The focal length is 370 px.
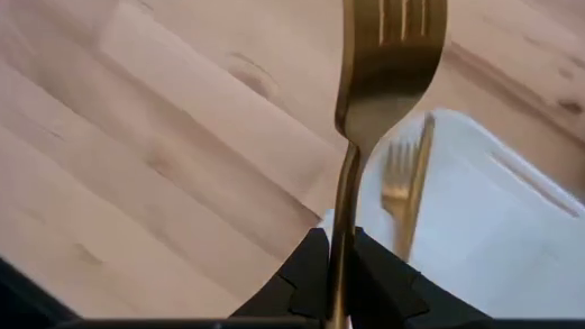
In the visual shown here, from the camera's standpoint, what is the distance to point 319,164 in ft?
0.832

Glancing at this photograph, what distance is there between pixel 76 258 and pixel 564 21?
389 millimetres

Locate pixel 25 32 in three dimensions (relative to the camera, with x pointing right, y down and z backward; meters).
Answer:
(-0.203, -0.100, -0.287)

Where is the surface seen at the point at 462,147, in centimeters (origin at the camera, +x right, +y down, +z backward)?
(11.0, -1.1, -23.3)

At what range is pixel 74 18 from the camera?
0.910 ft

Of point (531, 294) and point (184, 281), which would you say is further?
point (184, 281)

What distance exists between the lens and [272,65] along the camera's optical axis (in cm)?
25.2

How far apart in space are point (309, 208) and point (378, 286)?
18.7 cm

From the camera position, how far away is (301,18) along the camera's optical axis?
0.245 m

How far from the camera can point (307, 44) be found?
246 millimetres

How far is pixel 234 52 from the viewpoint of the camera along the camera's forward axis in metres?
0.257

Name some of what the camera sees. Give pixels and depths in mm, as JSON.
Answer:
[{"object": "slim gold fork", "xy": [381, 53], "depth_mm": 85}, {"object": "white tray", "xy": [532, 245], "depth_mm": 229}]

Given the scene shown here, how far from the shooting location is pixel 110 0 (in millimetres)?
270

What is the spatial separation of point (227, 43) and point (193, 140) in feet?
0.240

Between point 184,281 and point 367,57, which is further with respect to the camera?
point 184,281

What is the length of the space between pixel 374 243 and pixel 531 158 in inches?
7.39

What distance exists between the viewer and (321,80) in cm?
24.7

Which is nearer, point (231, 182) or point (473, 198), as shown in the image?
point (473, 198)
